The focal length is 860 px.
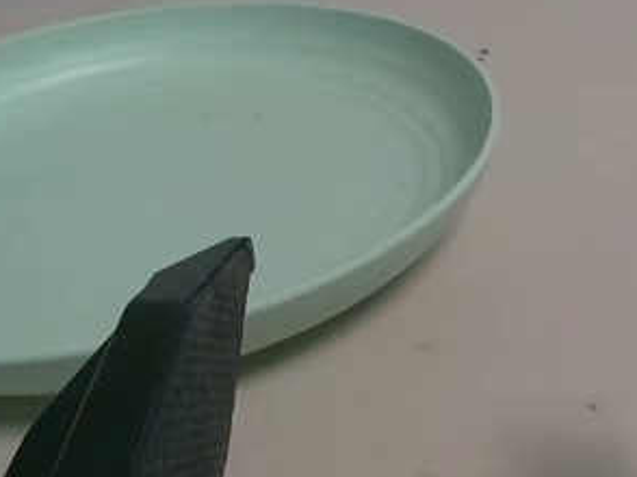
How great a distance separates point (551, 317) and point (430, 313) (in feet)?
0.09

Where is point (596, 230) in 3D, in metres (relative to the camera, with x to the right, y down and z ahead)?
(0.072, -0.002, 0.215)

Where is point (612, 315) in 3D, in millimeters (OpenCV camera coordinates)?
(66, 17, 186)

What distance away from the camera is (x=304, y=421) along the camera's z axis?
17.2 cm

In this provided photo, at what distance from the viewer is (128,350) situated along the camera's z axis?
97mm

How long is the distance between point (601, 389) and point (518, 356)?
1.9 centimetres

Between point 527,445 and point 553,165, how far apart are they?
10.7 centimetres

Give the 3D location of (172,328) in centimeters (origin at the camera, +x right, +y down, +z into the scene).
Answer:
(-1.6, 1.0, 10.0)

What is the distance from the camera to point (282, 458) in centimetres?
16.4

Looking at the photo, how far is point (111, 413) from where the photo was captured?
89 millimetres

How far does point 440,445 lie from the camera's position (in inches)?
6.37

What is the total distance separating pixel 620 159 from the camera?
0.24 metres

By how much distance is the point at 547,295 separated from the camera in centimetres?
19.4

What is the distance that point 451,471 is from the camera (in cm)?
15.6

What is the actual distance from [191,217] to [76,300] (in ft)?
0.13

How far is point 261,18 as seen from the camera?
31.2 centimetres
